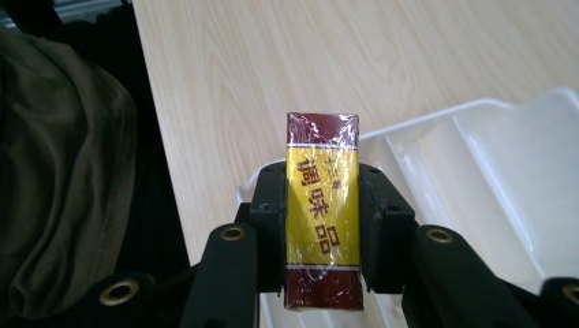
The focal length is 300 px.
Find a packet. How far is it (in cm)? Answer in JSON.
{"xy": [322, 230], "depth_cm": 8.9}
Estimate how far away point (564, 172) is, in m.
0.223
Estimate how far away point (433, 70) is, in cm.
31.0
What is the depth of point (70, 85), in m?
0.348
